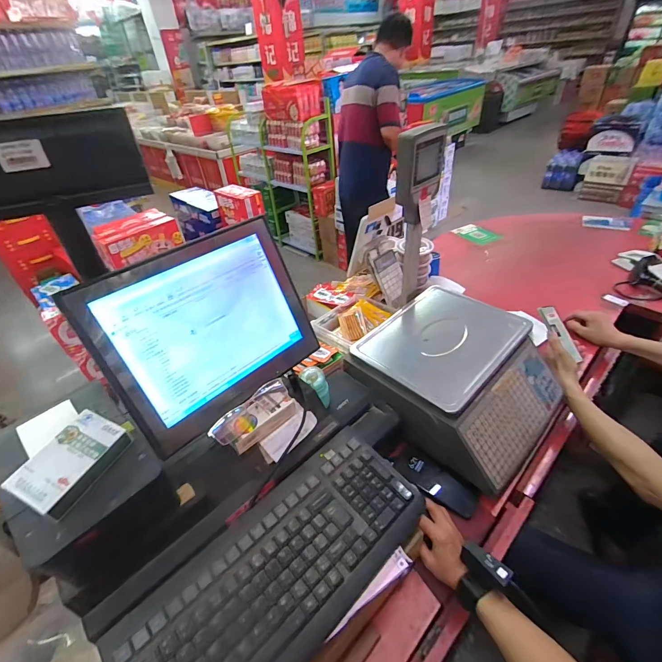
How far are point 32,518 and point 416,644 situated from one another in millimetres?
545

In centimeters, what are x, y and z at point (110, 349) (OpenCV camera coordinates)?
(-27.0, 2.3, 41.4)

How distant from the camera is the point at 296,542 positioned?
0.44 meters

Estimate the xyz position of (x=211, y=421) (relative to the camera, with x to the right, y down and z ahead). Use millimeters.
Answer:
(-174, 131, 494)

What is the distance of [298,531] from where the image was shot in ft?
1.47

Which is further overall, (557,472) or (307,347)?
(557,472)

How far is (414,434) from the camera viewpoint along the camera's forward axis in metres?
0.71

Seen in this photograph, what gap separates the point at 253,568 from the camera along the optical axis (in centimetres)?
41.5

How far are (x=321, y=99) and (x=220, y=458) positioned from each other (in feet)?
8.87

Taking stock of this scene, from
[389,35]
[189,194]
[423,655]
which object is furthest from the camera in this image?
[189,194]

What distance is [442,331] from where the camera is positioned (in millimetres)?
800

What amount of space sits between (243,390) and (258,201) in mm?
1592

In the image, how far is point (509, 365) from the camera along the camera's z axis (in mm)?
724

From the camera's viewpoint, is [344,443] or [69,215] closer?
[69,215]

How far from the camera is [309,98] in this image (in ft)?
8.01

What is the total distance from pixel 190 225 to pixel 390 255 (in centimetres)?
184.0

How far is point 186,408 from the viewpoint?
1.550ft

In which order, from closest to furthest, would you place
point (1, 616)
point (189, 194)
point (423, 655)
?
point (1, 616) → point (423, 655) → point (189, 194)

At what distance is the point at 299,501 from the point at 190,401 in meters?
0.20

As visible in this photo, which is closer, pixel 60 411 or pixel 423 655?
pixel 60 411

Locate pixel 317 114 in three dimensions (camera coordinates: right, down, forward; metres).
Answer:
(-0.100, -1.568, 2.508)

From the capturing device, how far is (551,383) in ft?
2.51

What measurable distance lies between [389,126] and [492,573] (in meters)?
1.83
